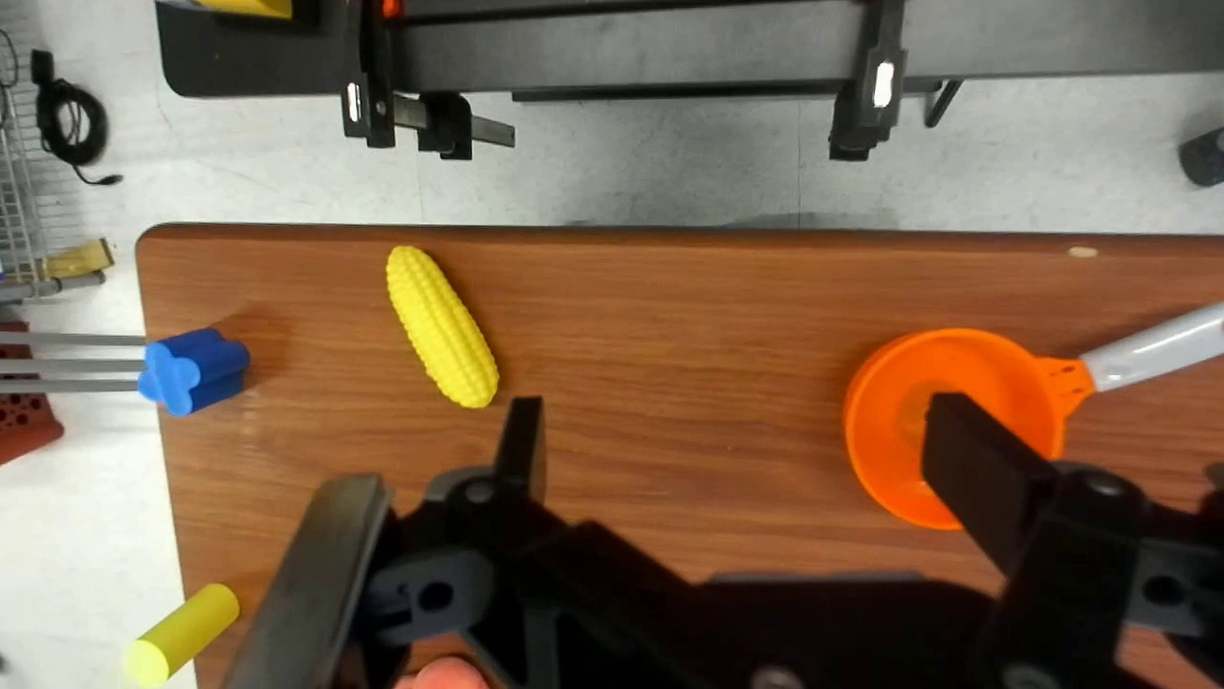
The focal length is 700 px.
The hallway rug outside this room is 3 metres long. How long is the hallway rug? The hallway rug is 3 metres long.
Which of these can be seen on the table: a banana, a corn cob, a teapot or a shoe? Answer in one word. Corn
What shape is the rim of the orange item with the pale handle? Round, like a circle
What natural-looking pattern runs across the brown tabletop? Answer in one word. Woodgrain
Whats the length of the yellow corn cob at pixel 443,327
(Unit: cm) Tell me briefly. Probably 9.3 cm.
